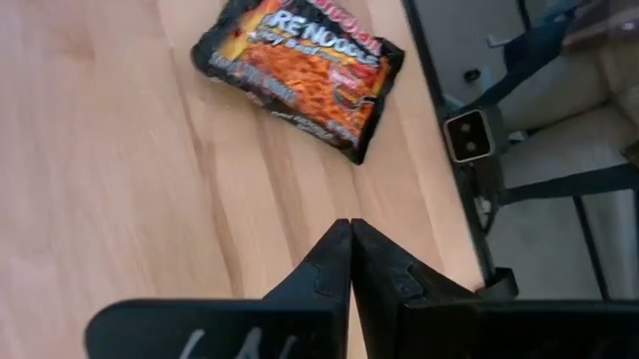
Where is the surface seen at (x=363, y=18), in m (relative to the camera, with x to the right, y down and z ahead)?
(0.040, -0.157, 0.309)

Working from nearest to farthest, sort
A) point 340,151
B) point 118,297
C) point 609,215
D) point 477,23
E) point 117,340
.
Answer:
point 117,340, point 118,297, point 340,151, point 477,23, point 609,215

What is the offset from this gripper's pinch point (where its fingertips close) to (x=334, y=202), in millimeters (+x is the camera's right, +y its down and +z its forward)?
(0, -2, 156)

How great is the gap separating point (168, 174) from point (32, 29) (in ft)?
0.40

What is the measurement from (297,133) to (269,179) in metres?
0.05

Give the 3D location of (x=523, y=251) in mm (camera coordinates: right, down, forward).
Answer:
(933, 325, 1487)

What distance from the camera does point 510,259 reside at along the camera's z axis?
56.93 inches

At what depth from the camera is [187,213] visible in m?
0.22

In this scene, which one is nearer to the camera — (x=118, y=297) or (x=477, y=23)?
(x=118, y=297)

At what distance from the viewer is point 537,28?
94.6 cm

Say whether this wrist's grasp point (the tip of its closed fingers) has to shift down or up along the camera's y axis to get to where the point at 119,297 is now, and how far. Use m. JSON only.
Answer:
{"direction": "down", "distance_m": 0.053}

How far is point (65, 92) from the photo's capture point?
20.4cm

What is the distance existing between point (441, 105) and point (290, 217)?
7.77 inches

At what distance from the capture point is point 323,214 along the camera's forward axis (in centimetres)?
26.0

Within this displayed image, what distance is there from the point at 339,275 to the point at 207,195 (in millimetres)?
182

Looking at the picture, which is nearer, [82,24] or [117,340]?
[117,340]

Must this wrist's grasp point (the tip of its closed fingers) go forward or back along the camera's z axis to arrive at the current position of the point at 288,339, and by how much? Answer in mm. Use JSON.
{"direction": "back", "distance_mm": 74}

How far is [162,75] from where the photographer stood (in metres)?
0.23

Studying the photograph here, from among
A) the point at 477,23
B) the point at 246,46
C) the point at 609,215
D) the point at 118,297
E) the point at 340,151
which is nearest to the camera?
the point at 118,297

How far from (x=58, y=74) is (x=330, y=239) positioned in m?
0.22

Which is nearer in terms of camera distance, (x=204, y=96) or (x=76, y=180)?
(x=76, y=180)

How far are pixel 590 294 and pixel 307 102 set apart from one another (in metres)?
2.07

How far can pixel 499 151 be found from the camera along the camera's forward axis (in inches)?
11.11

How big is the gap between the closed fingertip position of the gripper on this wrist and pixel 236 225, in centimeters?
14.2

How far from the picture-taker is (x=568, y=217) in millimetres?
1663

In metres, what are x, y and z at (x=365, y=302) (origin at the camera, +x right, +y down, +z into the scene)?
(0.011, 0.032, 0.084)

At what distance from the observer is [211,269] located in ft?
0.72
